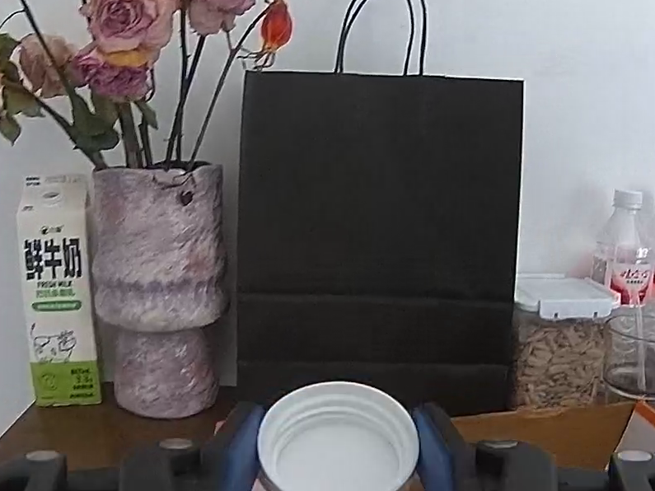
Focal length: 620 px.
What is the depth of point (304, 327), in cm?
56.2
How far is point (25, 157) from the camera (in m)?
0.633
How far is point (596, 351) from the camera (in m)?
0.578
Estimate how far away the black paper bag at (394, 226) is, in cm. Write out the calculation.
Physical size ≈ 25.0 cm
Edges: (239, 219), (516, 232)
Size in the image = √((516 − 239)² + (232 − 219)²) = 277 px
Depth = focal length × physical size / size in the image = 620 × 25.0 / 277 = 56.0 cm
